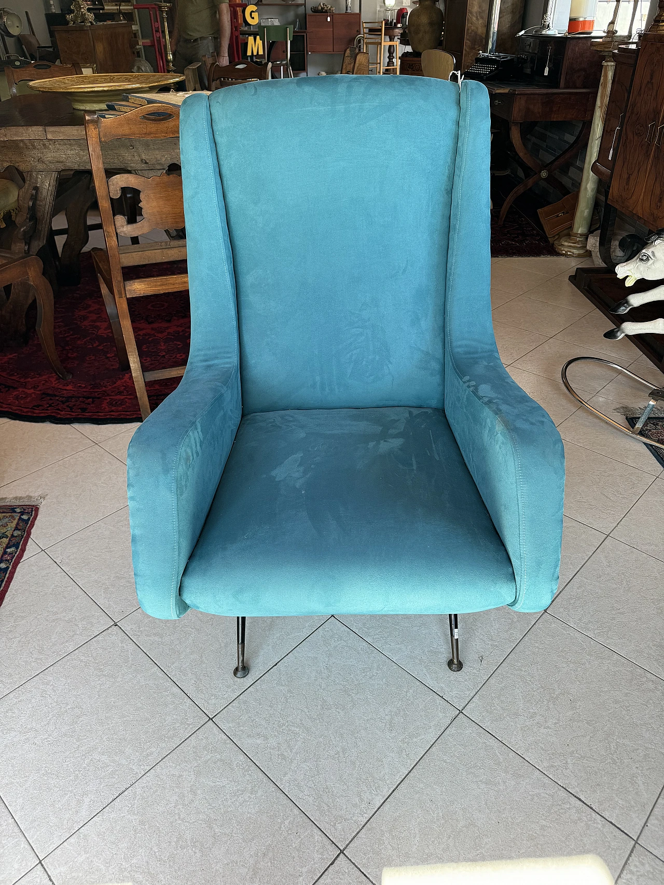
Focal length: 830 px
**Question:** Any idea how far the wooden bowl @ x=104, y=86 is from the chair seat cushion @ x=348, y=521?
**Answer:** About 1.7 m.

**Question:** What is the true length of the wooden bowl, not its size in pixels?
**Answer:** About 0.5 m.

**Question:** So how far away from us is the wooden bowl in this picture?
**Answer:** About 2.4 m.

